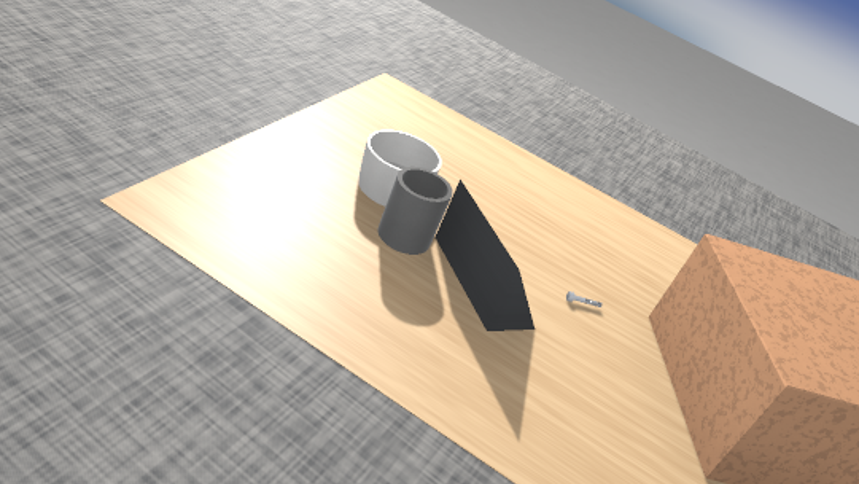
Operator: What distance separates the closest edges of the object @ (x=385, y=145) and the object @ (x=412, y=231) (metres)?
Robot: 0.007
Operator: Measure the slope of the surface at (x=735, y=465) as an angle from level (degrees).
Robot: 90
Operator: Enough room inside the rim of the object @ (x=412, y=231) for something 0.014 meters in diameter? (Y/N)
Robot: Y
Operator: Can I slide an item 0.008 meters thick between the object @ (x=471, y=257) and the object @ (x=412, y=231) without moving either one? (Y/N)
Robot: N
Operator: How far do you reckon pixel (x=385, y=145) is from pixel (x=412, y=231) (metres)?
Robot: 0.084
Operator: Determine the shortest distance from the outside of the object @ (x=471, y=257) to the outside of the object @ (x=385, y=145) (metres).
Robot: 0.024
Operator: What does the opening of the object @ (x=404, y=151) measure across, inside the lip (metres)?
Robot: 0.044
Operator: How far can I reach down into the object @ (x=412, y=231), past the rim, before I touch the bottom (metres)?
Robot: 0.034
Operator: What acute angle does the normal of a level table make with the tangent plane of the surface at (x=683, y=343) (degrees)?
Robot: 0
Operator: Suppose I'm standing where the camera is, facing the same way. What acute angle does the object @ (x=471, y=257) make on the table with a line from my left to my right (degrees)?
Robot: 68
